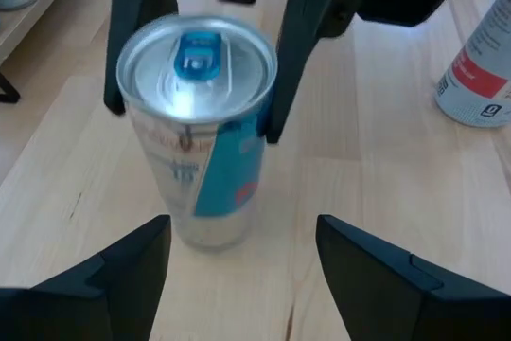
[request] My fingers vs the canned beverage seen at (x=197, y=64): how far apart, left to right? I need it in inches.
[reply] left 0.6 in
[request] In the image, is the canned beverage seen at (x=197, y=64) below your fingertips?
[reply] no
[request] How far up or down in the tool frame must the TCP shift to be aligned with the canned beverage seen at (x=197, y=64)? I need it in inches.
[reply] up 2.1 in
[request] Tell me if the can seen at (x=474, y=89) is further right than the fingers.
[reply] yes
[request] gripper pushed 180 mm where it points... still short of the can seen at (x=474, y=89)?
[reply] no
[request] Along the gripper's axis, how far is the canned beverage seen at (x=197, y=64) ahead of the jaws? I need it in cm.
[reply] 0.6 cm
